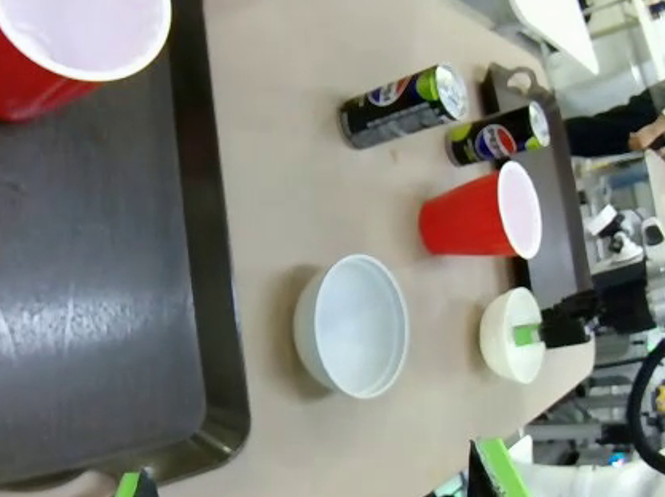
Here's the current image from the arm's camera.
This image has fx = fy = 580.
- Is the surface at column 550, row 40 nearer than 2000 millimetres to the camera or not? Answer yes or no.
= yes
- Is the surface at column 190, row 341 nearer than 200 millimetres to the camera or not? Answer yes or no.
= no
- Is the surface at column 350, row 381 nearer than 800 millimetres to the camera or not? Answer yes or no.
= yes
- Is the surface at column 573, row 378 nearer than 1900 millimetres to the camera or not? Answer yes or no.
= yes
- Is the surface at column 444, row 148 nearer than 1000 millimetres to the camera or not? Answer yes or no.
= yes
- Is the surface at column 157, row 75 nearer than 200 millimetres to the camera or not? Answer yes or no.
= no
